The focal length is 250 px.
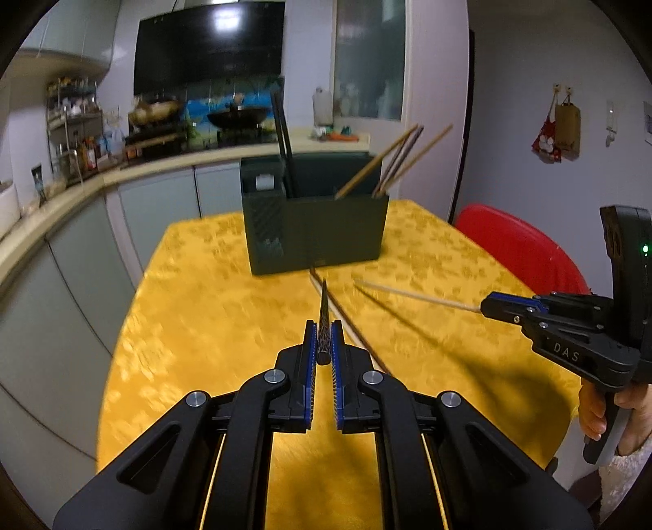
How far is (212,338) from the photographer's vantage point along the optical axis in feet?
0.862

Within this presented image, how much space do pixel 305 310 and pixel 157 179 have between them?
0.908 meters

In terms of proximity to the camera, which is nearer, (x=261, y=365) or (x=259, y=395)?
(x=259, y=395)

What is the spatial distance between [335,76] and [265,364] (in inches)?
63.03

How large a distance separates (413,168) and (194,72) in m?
1.211

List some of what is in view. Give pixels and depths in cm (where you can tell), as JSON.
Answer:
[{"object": "yellow tablecloth", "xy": [212, 326], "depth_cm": 27.8}, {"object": "dark green utensil holder", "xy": [318, 228], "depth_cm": 34.7}, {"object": "black chopstick", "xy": [323, 314]}]

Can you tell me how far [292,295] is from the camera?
0.334m

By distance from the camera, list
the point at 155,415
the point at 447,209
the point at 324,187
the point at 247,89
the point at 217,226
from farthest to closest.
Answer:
the point at 247,89 → the point at 447,209 → the point at 217,226 → the point at 324,187 → the point at 155,415

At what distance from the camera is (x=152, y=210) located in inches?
33.83

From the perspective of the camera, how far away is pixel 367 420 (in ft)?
0.202

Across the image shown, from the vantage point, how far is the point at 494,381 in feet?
0.703

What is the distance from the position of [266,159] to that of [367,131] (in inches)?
33.99

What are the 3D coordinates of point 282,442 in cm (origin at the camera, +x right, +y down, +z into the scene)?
(-3.5, 14.7, 17.3)

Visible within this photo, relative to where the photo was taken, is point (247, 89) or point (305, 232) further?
point (247, 89)

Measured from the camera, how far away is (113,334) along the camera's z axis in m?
0.711

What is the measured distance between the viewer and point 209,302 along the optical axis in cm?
31.3

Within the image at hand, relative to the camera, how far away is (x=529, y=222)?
1.459 metres

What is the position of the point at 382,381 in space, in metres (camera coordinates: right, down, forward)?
(0.019, 0.036, 0.073)
